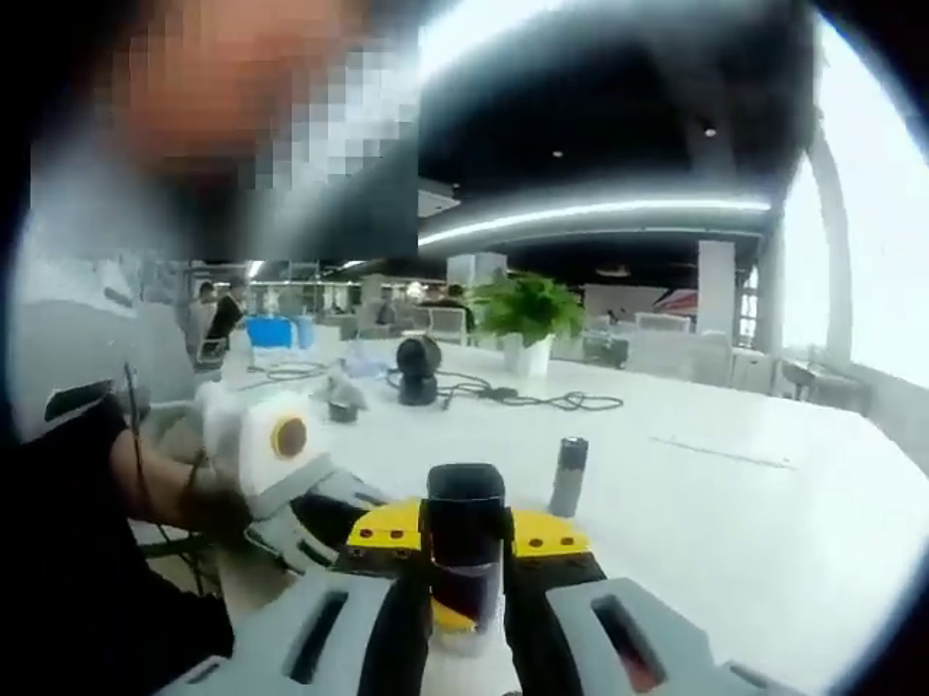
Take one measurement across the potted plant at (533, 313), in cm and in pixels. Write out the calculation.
Real size ≈ 24.6 cm
Edges: (501, 337), (568, 289)
Size in the image = √((568 - 501)² + (337 - 289)²) = 82 px
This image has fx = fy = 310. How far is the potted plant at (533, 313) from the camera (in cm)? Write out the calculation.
Distance = focal length × real size / size in the image = 310 × 24.6 / 82 = 93.0 cm
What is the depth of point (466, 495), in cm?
10.2
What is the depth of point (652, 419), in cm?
55.2
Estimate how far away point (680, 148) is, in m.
1.919
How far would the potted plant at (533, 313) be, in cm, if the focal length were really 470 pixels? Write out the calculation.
Distance = focal length × real size / size in the image = 470 × 24.6 / 82 = 141.0 cm
